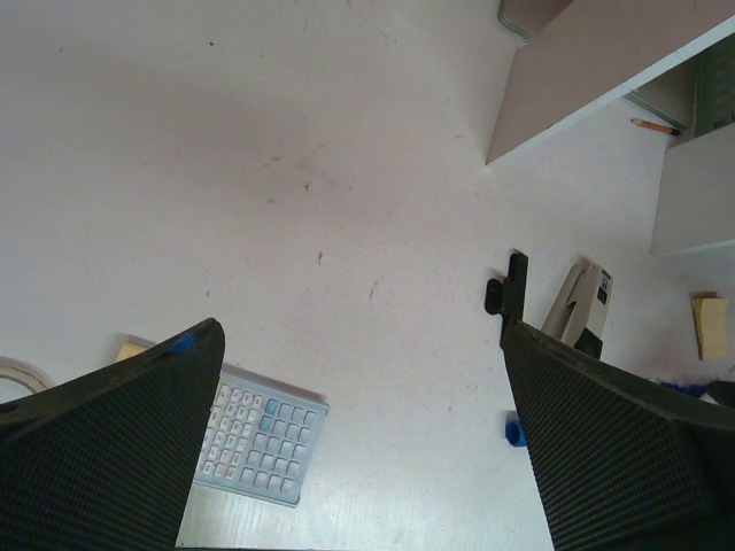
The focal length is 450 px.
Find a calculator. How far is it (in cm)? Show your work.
Location: (264, 429)
Endpoints: (245, 494), (275, 388)
Span in the image = sqrt((275 - 245)**2 + (494 - 388)**2) = 110 px
Actual span ~ 8.0 cm
Distance from the camera = focal length * actual span / span in the image = 450 * 8.0 / 110 = 32.7 cm
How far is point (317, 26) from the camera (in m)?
0.420
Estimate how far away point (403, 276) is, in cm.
41.8
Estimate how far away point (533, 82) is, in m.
0.439
